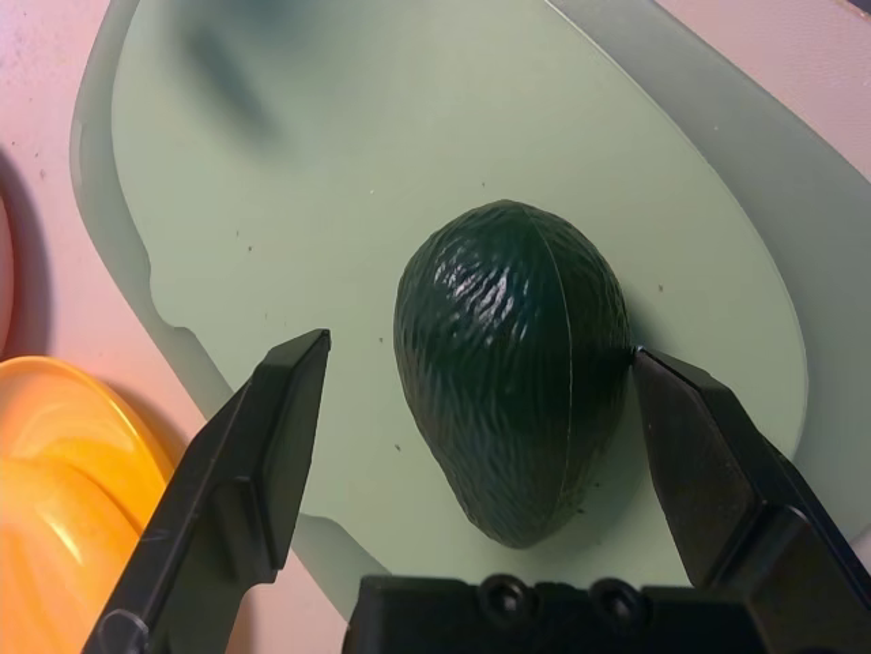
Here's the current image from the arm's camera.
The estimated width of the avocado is 5.8 cm.
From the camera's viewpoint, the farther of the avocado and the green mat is the green mat.
